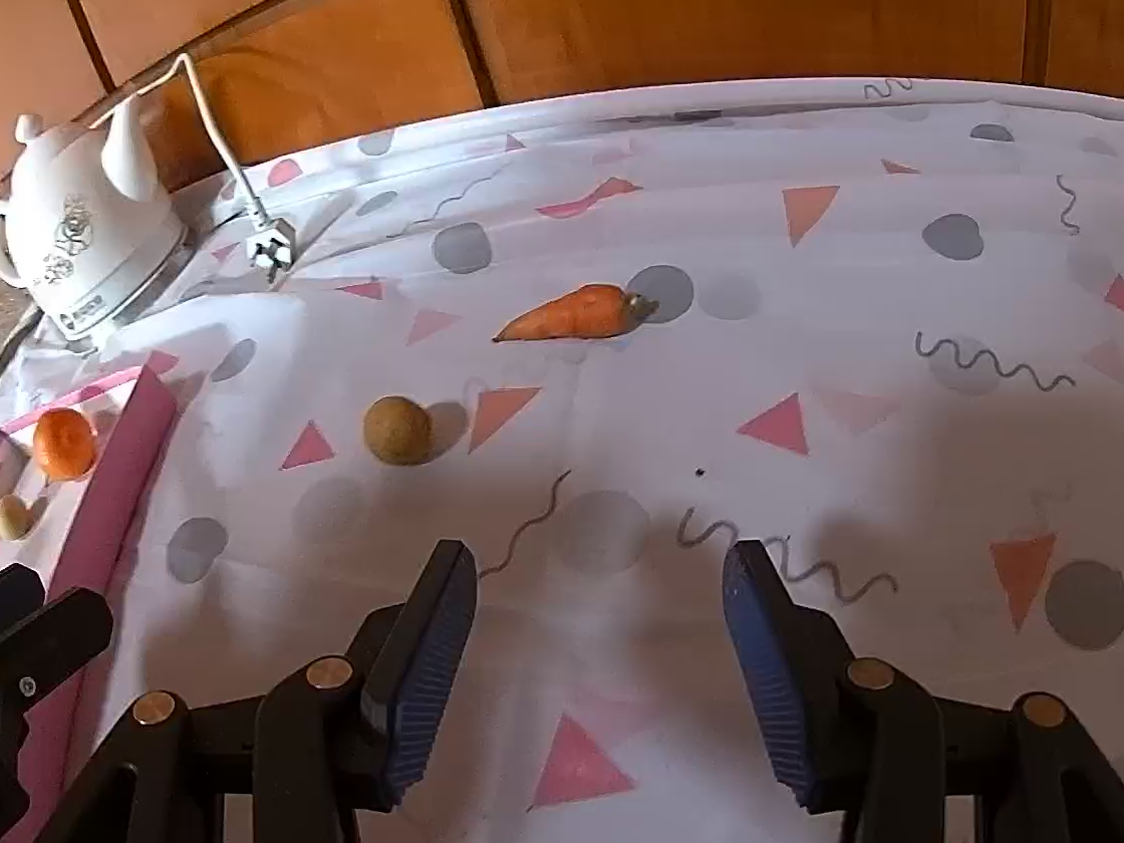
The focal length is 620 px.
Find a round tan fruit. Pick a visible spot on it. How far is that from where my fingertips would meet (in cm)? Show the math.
Where the fingertips would meet: at (601, 558), depth ~ 12.9 cm
Round tan fruit: at (396, 429), depth ~ 20.8 cm
Forward = object depth - fingertip depth = 20.8 - 12.9 = 7.9 cm
Right of the fingertips ~ -7.0 cm
Down from the fingertips ~ -2.2 cm
Total distance = sqrt(forward**2 + right**2 + down**2) = sqrt(7.9**2 + (-7.0)**2 + (-2.2)**2) = 10.8 cm
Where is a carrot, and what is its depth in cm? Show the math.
Location: (577, 313)
Opposite edges: (523, 314), (652, 310)
Size in pixels = sqrt((652 - 523)**2 + (314 - 310)**2) = 129 px
Real size ~ 5.3 cm
Depth = focal length * real size / size in pixels = 620 * 5.3 / 129 = 25.5 cm
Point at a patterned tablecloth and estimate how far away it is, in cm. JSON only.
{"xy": [911, 452], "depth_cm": 18.3}
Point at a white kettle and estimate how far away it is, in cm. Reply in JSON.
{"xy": [80, 236], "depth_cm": 32.6}
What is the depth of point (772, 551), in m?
0.171
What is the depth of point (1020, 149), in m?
0.279
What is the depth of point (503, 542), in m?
0.190
